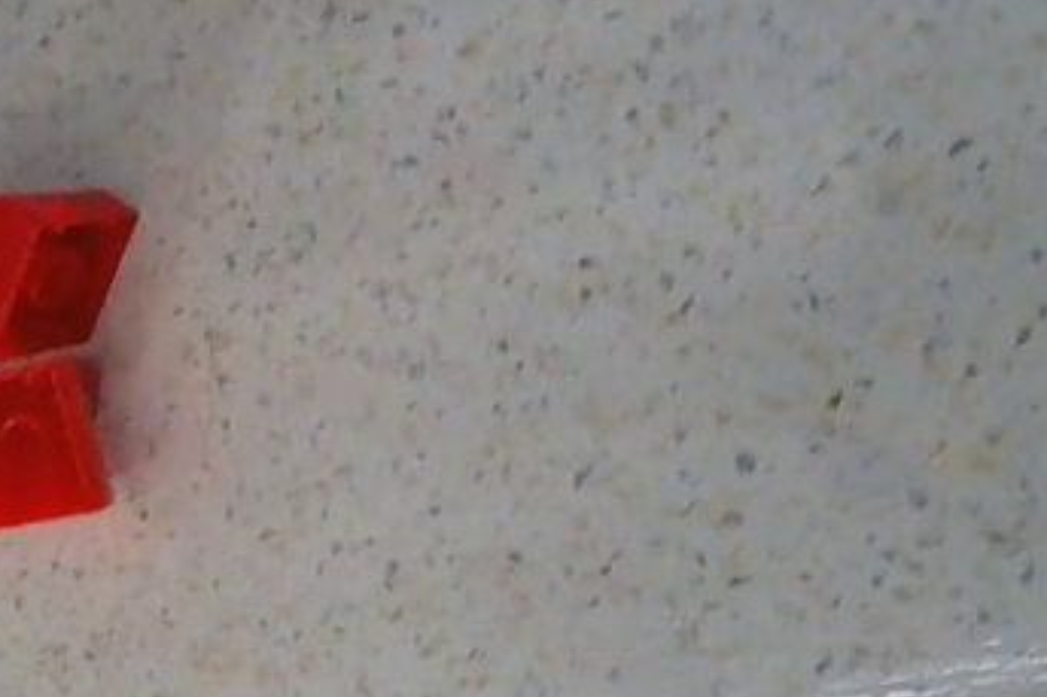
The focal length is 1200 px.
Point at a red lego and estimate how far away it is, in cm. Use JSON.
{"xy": [13, 272], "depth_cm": 22.1}
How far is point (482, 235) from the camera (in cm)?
21.5
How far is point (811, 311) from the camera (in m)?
0.20
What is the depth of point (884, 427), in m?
0.20
